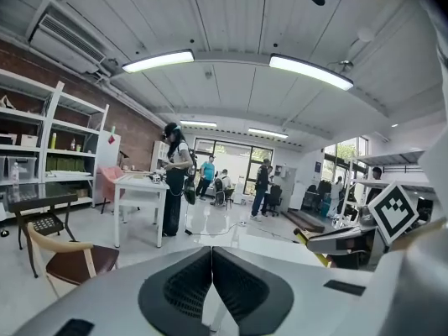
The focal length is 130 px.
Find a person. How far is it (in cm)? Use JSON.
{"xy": [174, 179], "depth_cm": 163.3}
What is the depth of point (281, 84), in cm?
179.0
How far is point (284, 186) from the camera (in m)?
4.505
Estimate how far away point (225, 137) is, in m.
5.023
